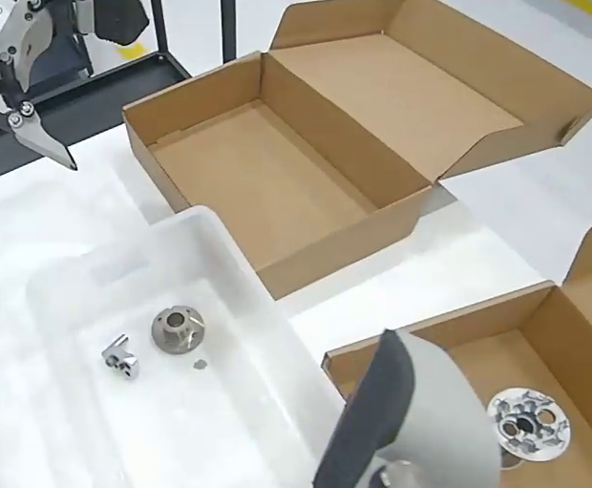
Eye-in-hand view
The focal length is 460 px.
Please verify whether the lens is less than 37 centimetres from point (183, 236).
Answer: no
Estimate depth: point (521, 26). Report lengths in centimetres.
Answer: 187.2
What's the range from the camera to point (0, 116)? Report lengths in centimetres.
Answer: 30.5
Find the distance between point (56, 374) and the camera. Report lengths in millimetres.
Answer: 415
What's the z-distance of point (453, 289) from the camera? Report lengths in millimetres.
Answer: 513
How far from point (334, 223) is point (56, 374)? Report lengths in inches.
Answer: 13.8
